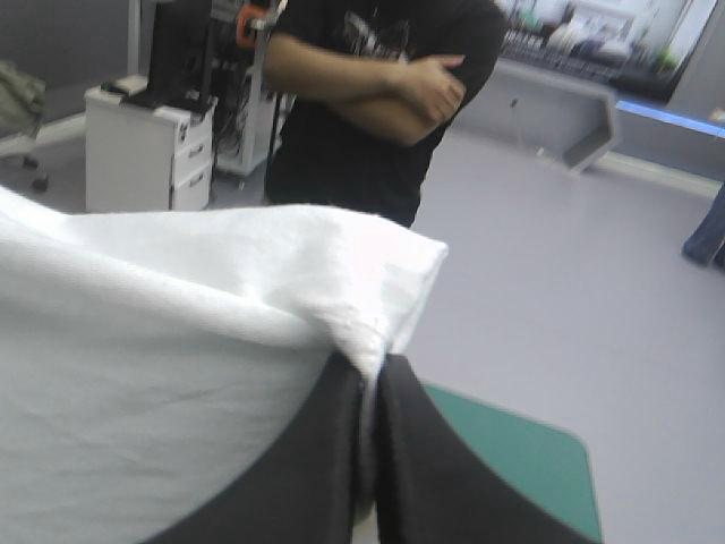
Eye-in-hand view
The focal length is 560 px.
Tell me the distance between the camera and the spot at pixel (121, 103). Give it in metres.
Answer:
2.31 m
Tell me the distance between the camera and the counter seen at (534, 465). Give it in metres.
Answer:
0.77 m
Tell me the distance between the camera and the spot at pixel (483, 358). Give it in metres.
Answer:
2.17 m
